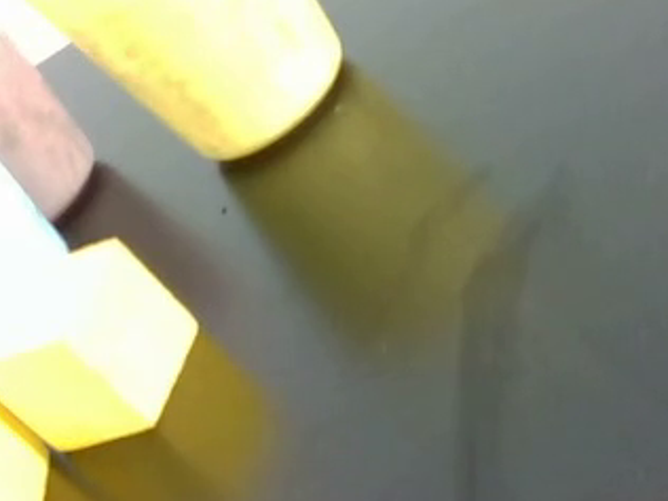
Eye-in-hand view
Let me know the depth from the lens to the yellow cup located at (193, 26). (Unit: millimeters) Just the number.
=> 326
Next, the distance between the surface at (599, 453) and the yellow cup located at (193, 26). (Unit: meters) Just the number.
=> 0.168
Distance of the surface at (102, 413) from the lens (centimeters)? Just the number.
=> 29.4
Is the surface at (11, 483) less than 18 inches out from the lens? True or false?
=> true
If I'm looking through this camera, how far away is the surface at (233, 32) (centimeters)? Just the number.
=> 33.3
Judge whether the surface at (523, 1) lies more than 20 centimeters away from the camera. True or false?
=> true
